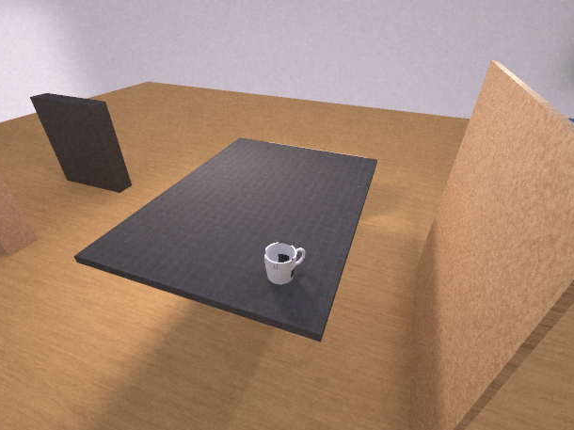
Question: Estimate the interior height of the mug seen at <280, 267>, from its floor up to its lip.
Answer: 0.08 meters

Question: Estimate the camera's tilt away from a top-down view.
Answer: 56°

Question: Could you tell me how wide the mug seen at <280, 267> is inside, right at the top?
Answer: 0.08 meters

